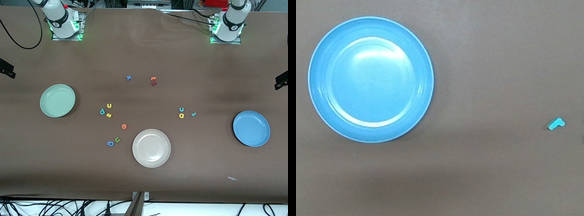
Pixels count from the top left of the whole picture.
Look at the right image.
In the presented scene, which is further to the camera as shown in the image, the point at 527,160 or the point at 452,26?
the point at 527,160

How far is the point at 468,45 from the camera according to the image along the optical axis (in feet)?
1.793

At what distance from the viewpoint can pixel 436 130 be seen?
21.95 inches

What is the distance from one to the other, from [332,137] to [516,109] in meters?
0.310

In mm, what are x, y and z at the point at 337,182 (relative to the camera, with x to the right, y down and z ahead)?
(-175, 127, 552)

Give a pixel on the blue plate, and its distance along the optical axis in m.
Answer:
[371,80], 0.533 m

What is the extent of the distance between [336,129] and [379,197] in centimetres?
14.0

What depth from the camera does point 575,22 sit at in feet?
1.830

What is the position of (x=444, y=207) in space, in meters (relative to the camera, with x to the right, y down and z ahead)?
(0.007, 0.171, 0.574)

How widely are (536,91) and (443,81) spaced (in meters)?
0.156

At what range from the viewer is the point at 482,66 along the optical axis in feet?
1.812

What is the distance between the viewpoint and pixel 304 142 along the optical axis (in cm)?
54.0

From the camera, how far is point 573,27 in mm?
559

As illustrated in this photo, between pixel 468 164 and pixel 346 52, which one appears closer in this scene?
pixel 346 52

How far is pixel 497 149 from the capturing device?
57.0 centimetres

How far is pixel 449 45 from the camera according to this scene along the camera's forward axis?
0.543m

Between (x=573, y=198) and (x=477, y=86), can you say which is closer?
(x=477, y=86)

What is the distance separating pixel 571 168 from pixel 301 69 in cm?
48.3
